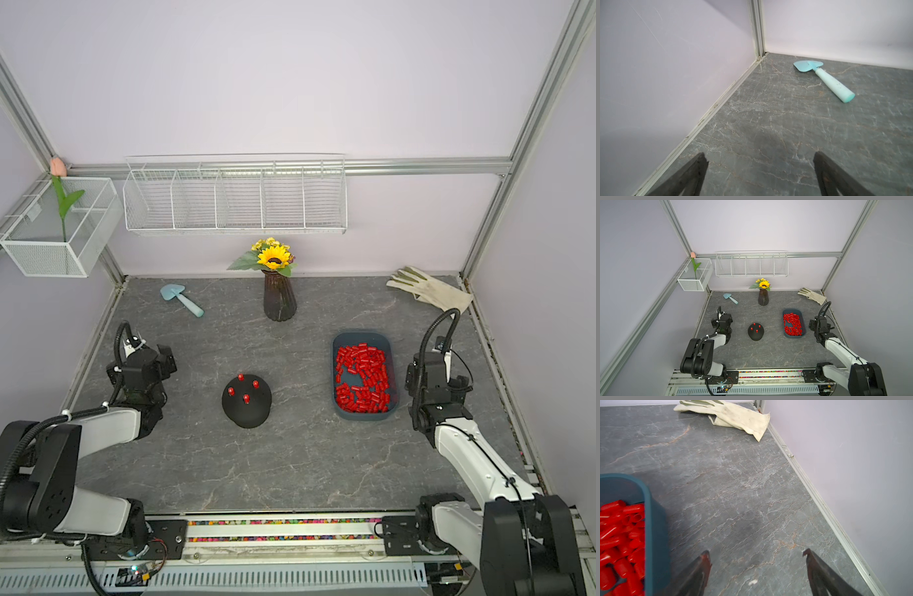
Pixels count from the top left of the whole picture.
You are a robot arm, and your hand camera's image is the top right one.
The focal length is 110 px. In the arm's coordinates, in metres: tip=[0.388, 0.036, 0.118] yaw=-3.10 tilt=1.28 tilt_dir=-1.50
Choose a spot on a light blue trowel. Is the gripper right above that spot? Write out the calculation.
Light blue trowel: at (825, 78)
Where the gripper would land: (766, 186)
Error right in the picture ≈ 0.161 m
Error up in the picture ≈ 0.193 m
Picture right, in the arm's axes = (cos(yaw), sin(yaw)) = (cos(-3.10), sin(-3.10)) = (-0.999, -0.042)
Picture up, in the arm's axes = (-sin(yaw), cos(yaw)) = (0.042, -0.999)
Move = error right × picture right + error up × picture up = 0.161 × (-0.999, -0.042) + 0.193 × (0.042, -0.999) = (-0.153, -0.200) m
New position = tip + move = (0.388, 0.036) + (-0.153, -0.200) = (0.235, -0.164) m
Distance to move = √((-0.153)² + (-0.200)²) = 0.252 m
Lined up (within 0.02 m)? 0.252 ≥ 0.02, so no
